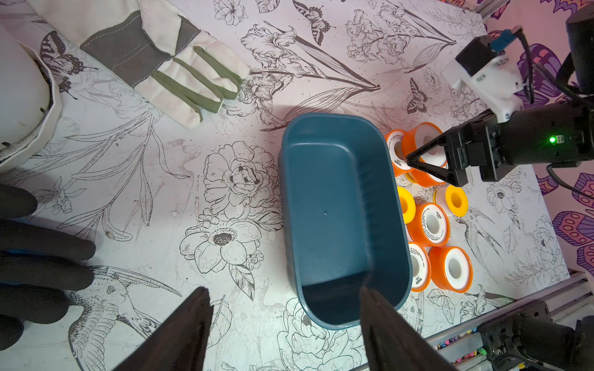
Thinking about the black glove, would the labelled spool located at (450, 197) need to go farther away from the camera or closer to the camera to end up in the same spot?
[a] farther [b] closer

b

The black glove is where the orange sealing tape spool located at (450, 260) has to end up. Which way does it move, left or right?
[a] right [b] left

b

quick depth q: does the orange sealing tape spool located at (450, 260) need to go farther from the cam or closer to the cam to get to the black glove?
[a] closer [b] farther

a

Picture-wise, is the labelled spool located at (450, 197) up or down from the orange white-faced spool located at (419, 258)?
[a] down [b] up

b

